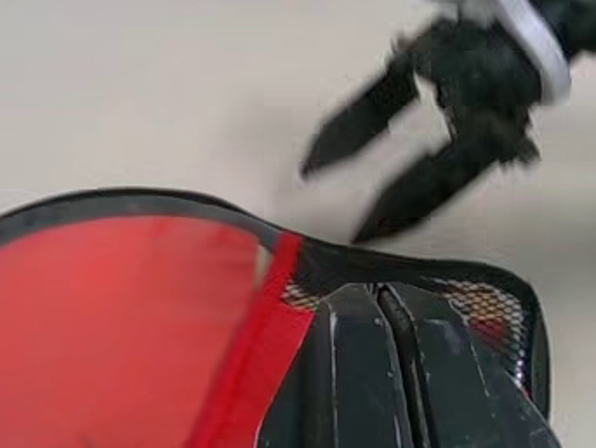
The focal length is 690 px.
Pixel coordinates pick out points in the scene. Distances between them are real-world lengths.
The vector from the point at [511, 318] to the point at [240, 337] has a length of 0.117 m.
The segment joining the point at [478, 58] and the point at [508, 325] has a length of 0.120 m.
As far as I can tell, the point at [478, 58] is 0.308 m from the camera.
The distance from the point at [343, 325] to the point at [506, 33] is 0.265 m.
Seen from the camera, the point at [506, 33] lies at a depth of 0.308 m.
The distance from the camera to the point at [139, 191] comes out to 0.382 m.
